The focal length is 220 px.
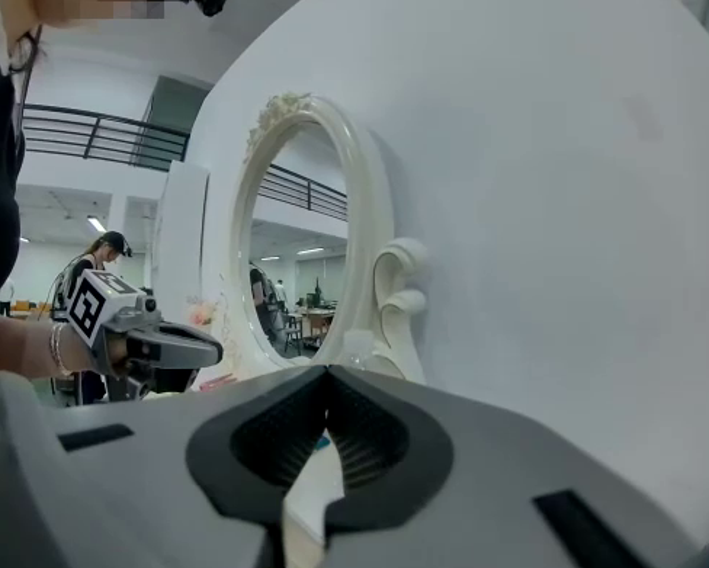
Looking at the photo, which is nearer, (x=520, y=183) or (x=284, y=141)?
(x=520, y=183)

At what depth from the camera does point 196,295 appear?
115.6 cm

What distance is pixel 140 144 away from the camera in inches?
86.68

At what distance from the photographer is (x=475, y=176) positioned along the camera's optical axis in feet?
0.751

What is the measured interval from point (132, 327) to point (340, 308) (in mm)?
267

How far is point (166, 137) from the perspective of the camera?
8.341 ft

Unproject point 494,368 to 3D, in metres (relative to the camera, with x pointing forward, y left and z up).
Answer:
(0.238, -0.169, -0.104)

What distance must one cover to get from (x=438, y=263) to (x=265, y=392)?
25.2 centimetres

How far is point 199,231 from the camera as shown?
1.171 metres

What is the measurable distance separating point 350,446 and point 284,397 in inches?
1.59

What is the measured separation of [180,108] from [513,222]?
17.860 ft

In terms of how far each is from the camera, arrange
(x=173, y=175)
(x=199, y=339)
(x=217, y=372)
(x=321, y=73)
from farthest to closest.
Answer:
(x=173, y=175), (x=217, y=372), (x=321, y=73), (x=199, y=339)

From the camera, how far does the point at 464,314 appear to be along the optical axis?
259 mm

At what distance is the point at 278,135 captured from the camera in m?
0.464

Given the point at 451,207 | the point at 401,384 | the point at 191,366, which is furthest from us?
the point at 451,207

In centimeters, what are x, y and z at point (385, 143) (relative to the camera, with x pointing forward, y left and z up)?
(29.2, -5.2, 21.3)

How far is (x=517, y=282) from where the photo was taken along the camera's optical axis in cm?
21.4

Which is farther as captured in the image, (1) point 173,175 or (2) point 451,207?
(1) point 173,175

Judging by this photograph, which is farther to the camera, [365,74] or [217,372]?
[217,372]

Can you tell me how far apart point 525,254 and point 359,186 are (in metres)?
0.221

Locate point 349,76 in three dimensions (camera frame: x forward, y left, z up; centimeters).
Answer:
(31.7, 0.0, 40.4)

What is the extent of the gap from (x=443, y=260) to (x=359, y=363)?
0.161 meters

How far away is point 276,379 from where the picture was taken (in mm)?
94
